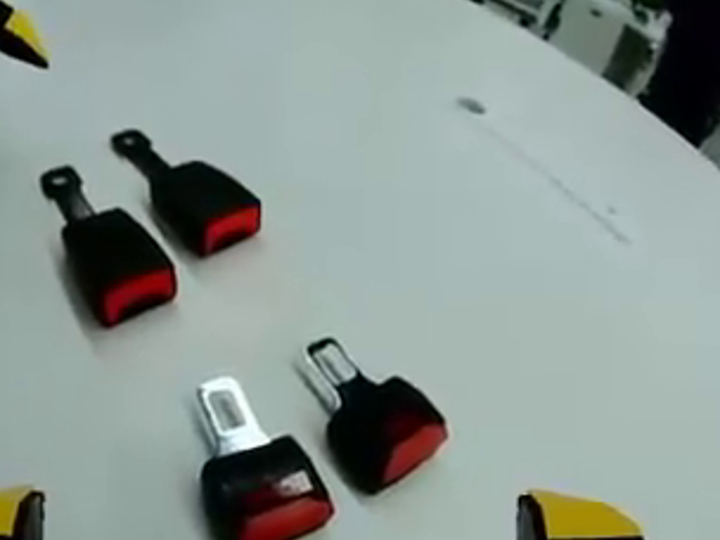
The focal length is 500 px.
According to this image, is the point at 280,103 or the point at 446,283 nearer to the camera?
the point at 446,283

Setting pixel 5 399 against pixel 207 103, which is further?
pixel 207 103

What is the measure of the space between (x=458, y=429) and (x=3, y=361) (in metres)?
0.264

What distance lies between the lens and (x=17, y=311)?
24.6 cm

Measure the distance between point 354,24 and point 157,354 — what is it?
0.637 meters

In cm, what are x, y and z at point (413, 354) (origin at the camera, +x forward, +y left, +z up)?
(31.5, -3.5, -5.3)

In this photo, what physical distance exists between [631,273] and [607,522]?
437 millimetres

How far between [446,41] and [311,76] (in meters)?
0.355

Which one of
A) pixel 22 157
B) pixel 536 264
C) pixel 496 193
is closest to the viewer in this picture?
pixel 22 157

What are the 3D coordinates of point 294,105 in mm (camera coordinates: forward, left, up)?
(487, 62, 166)

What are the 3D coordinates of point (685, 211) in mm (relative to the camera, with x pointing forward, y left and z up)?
(631, -490, 79)

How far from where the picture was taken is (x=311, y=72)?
0.554 metres

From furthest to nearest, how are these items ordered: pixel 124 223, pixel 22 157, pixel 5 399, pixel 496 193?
pixel 496 193
pixel 22 157
pixel 124 223
pixel 5 399

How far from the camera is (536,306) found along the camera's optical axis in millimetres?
382

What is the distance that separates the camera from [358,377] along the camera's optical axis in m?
0.279

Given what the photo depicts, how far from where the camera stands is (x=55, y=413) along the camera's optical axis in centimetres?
21.6

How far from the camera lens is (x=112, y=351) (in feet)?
0.826

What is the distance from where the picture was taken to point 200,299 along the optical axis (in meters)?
0.295

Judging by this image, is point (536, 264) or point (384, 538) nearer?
point (384, 538)

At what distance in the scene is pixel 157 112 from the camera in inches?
16.49

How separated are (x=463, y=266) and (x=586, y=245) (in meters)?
0.171

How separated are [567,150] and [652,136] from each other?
359 mm

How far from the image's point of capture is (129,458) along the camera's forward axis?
21.6 centimetres
